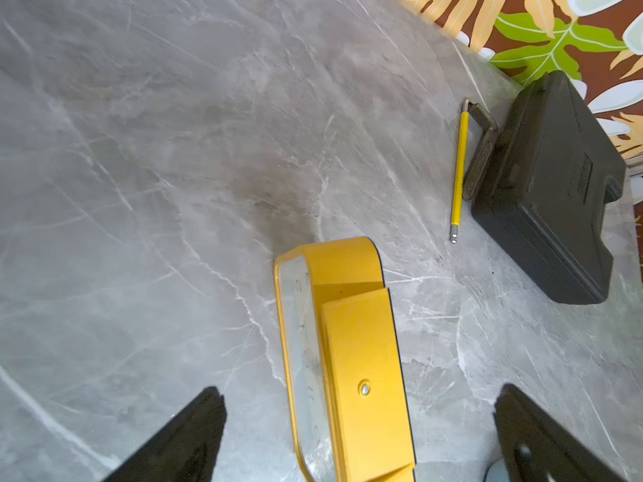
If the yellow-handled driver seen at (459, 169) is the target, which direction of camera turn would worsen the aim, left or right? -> left
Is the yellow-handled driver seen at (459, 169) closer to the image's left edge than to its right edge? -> no
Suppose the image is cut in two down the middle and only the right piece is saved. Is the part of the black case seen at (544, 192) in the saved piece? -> yes
